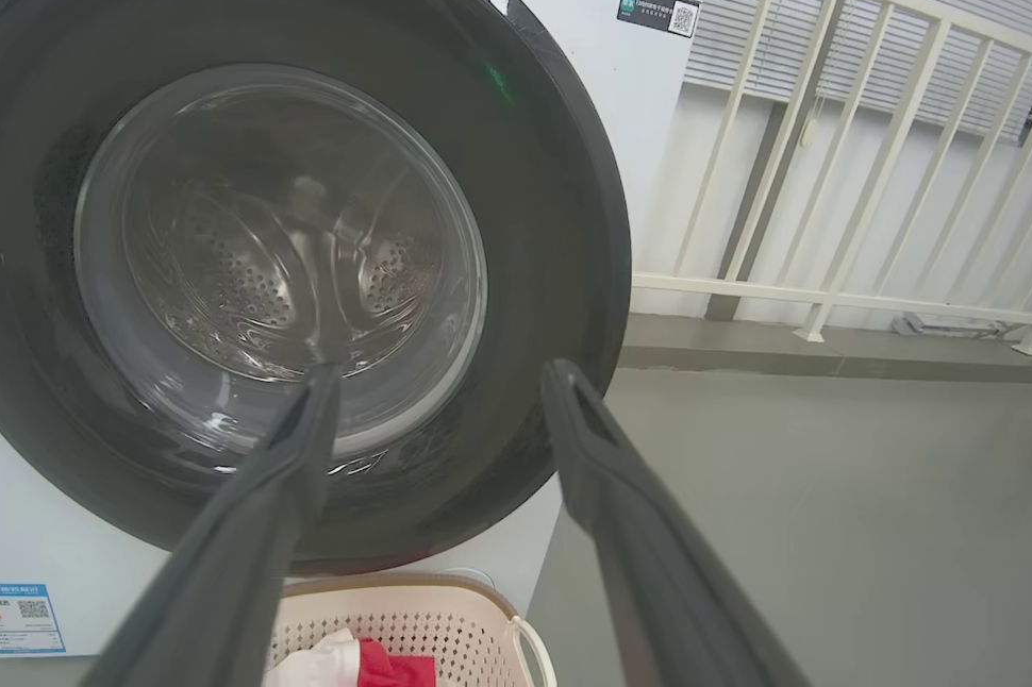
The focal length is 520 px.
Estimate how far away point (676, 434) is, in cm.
115.1
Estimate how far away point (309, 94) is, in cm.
35.9
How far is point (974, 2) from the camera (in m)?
1.343
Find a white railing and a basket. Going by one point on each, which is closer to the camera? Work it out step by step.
White railing: at (996, 257), depth ≈ 163.7 cm
Basket: at (437, 616), depth ≈ 54.9 cm
Comparison: 54.9 < 163.7
Closer: basket
